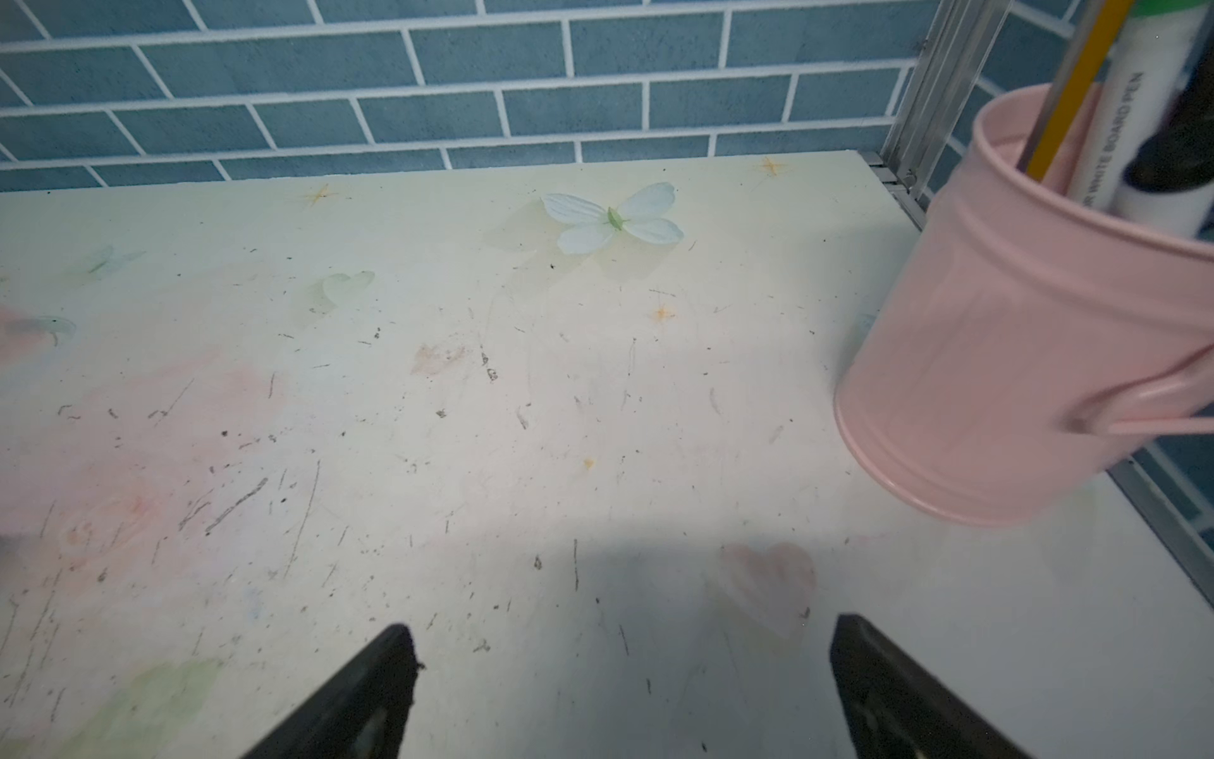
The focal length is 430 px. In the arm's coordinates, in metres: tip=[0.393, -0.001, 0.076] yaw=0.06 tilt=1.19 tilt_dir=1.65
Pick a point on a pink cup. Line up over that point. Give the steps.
Pink cup: pixel (1034, 357)
Going straight down, the gripper lands at: (624, 692)
Error right in the image ≈ 0.118 m
Error up in the image ≈ 0.061 m
Image right, in the arm's axes = (cos(yaw), sin(yaw)) = (cos(0.06), sin(0.06)) = (0.998, 0.060)
Image up, in the arm's axes = (-sin(yaw), cos(yaw)) = (-0.060, 0.998)
Move = error right * image right + error up * image up = 0.118 * (0.998, 0.060) + 0.061 * (-0.060, 0.998) = (0.114, 0.068) m
New position = tip + move = (0.393, -0.001) + (0.114, 0.068) = (0.507, 0.067) m
Distance to move = sqrt(0.114^2 + 0.068^2) = 0.133 m
Lined up before moving (within 0.02 m)? 0.133 >= 0.02, so no
